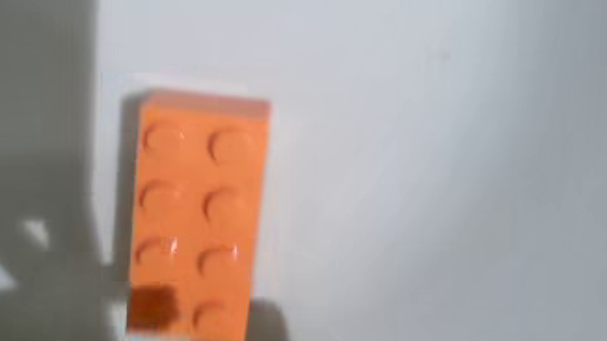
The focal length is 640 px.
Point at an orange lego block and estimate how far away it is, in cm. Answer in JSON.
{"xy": [202, 220], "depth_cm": 10.2}
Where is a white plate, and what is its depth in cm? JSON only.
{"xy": [520, 28], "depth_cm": 10.2}
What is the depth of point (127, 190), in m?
0.115
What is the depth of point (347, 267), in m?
0.109
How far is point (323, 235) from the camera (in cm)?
11.1
